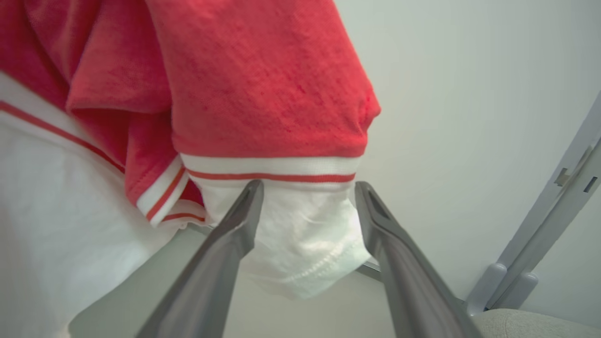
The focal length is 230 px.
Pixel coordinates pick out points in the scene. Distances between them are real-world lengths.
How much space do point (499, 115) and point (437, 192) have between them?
0.613 feet

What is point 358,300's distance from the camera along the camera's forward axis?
62.9cm

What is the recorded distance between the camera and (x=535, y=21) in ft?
1.16

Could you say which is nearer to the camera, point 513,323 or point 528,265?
point 513,323

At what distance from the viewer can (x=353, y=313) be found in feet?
1.95

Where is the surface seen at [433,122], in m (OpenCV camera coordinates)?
(0.276, -0.132, 0.478)

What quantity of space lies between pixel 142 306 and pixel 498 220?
85.5cm

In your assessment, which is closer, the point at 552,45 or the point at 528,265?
the point at 552,45

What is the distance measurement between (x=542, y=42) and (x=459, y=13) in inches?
5.61

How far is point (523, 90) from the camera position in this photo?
0.40 meters

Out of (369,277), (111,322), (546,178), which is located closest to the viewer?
(546,178)

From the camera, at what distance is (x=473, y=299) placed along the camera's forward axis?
0.55 meters

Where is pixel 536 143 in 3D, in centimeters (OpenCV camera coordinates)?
(43.4, -7.8, 40.9)

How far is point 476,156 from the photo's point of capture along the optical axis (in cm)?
46.2

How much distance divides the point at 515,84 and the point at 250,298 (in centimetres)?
73.7

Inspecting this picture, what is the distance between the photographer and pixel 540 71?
37.5 cm

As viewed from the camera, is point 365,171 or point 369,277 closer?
point 365,171

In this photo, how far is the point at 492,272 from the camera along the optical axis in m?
0.51

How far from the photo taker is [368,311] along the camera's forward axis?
0.60 m

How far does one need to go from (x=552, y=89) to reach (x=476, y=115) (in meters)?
0.12

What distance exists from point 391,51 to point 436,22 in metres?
0.09

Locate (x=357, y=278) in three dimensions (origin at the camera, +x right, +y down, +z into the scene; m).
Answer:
(0.169, 0.278, 0.696)

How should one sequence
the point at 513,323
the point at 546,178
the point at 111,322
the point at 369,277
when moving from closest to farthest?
the point at 513,323 < the point at 546,178 < the point at 111,322 < the point at 369,277
